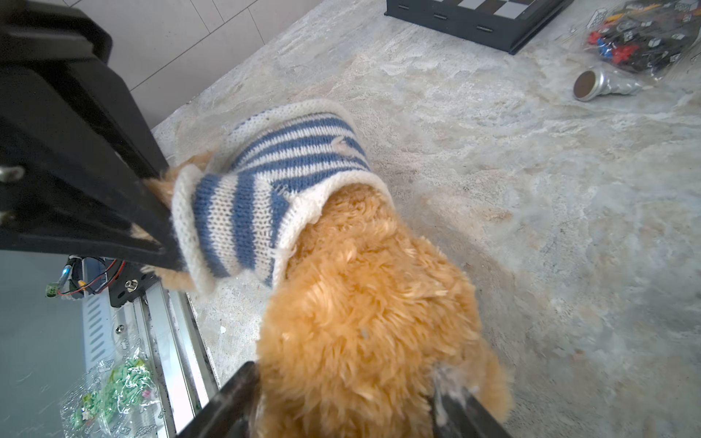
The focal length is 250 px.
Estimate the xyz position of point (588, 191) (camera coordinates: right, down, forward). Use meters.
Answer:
(0.238, -0.040, 0.233)

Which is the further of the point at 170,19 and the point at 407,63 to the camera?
the point at 170,19

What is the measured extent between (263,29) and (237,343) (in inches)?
24.89

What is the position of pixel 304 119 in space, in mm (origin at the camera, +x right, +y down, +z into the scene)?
(-18, -60, 137)

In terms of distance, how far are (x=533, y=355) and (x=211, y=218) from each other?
0.244m

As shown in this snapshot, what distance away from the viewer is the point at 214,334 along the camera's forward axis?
27.3 centimetres

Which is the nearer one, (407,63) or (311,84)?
(407,63)

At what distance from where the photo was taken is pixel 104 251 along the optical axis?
109 mm

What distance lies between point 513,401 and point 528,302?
0.243 feet

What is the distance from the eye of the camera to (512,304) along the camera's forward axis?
0.690ft

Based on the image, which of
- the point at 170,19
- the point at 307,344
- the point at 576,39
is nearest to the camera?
the point at 307,344

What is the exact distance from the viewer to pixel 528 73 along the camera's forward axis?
1.015 feet

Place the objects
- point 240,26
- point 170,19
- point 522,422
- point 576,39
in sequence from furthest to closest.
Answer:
point 240,26 > point 170,19 > point 576,39 > point 522,422

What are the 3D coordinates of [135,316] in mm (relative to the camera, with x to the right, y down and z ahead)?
(-252, 93, 307)

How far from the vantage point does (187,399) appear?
24.8 cm

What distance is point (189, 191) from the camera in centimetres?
10.2

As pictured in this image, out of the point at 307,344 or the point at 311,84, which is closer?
the point at 307,344

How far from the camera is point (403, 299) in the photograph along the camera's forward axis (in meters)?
0.086

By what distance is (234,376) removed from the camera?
0.080m

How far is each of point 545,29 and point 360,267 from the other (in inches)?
17.77

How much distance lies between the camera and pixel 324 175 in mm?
109

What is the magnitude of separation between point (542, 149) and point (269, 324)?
1.045 ft

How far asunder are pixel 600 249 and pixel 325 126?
0.253 metres
